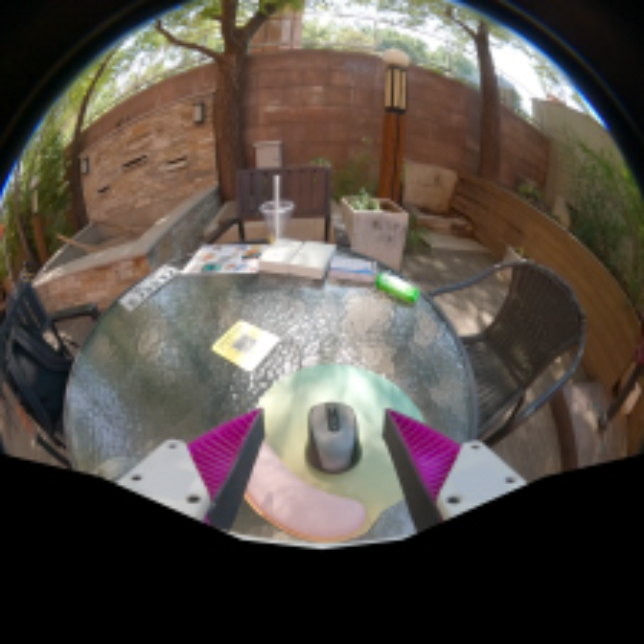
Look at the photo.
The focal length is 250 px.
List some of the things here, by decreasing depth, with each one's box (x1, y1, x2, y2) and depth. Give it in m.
- white planter box: [253, 141, 282, 167], 2.548 m
- white planter box: [339, 198, 408, 270], 1.706 m
- colorful magazine: [184, 244, 267, 276], 0.608 m
- clear plastic cup: [259, 201, 293, 244], 0.580 m
- open book: [259, 239, 336, 279], 0.553 m
- green bottle: [377, 273, 420, 305], 0.499 m
- yellow paper card: [213, 322, 279, 371], 0.395 m
- gray computer mouse: [305, 402, 359, 474], 0.241 m
- green mouse pad: [259, 365, 423, 529], 0.234 m

